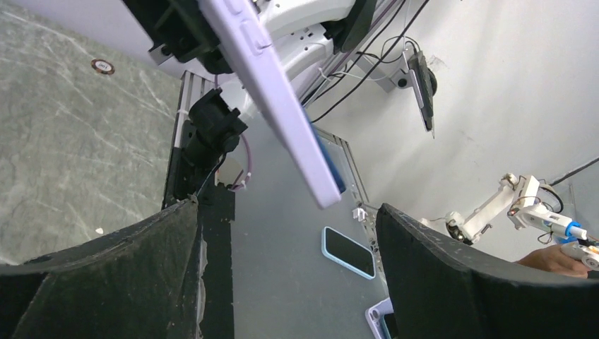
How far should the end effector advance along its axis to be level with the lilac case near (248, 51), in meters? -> 0.018 meters
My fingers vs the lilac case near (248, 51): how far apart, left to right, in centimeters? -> 1.2 centimeters to the left
